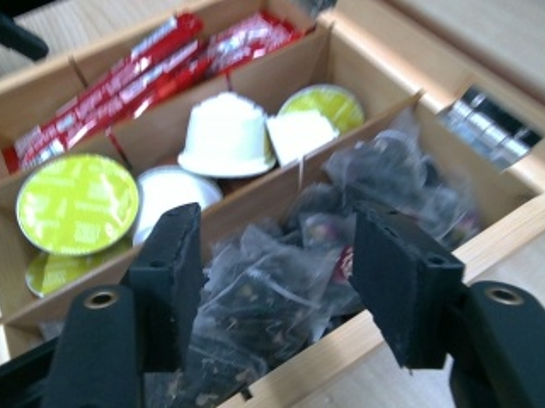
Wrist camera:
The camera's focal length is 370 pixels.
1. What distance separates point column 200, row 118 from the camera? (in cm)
Around 18 cm.
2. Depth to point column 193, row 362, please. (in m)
Approximately 0.13 m.
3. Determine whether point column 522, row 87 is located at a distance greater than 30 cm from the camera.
No.
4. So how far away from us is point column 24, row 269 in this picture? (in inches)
Approximately 7 in.
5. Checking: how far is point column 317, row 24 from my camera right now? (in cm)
Its depth is about 22 cm.
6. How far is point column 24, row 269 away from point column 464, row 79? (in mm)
Straight line: 226 mm.
